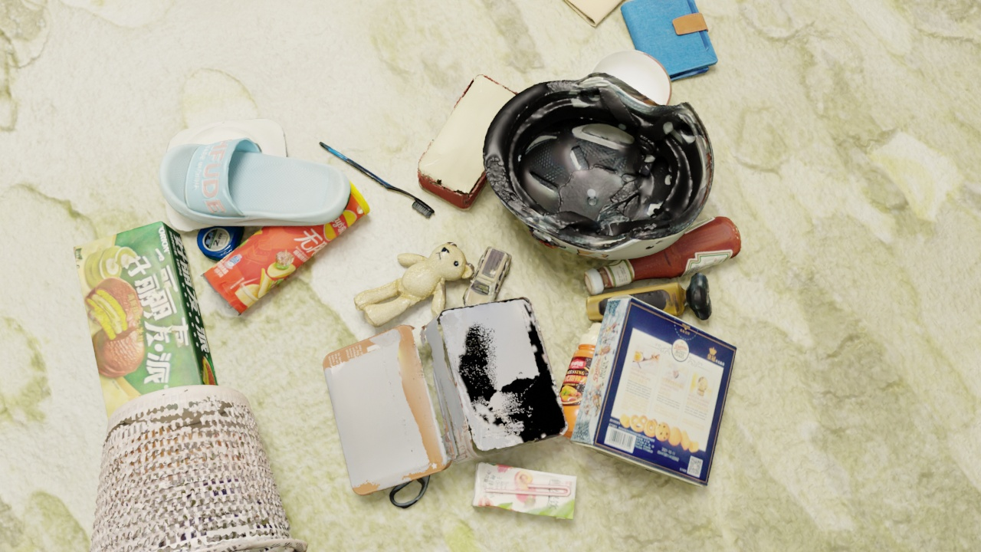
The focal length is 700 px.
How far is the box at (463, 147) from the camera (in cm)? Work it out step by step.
Endpoints: (503, 85), (438, 196)
Physical span ~ 17.3 cm
Apparent span = sqrt((503 - 438)**2 + (196 - 85)**2) = 129 px
Depth = focal length * physical span / apparent span = 700 * 17.3 / 129 = 93.9 cm
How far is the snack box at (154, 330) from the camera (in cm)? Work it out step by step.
Endpoints: (122, 231), (161, 390)
Physical span ~ 20.2 cm
Apparent span = sqrt((161 - 122)**2 + (390 - 231)**2) = 164 px
Depth = focal length * physical span / apparent span = 700 * 20.2 / 164 = 86.2 cm
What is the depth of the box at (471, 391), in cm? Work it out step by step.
Endpoints: (336, 425), (549, 359)
Physical span ~ 26.5 cm
Apparent span = sqrt((549 - 336)**2 + (425 - 359)**2) = 223 px
Depth = focal length * physical span / apparent span = 700 * 26.5 / 223 = 83.2 cm
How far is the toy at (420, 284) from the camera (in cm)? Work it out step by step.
Endpoints: (372, 325), (457, 245)
Physical span ~ 14.9 cm
Apparent span = sqrt((457 - 372)**2 + (325 - 245)**2) = 117 px
Depth = focal length * physical span / apparent span = 700 * 14.9 / 117 = 89.1 cm
